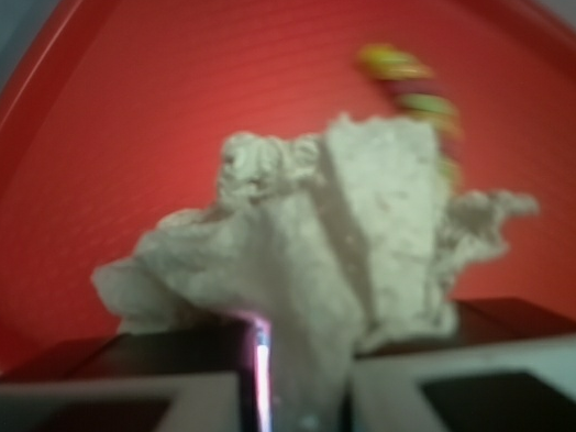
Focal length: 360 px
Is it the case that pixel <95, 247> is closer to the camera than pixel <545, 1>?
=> yes
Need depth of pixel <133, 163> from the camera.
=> Close to 17.8 cm.
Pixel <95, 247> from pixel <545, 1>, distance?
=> ~29.2 cm
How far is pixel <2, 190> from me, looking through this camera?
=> It's roughly 17.3 cm from the lens.
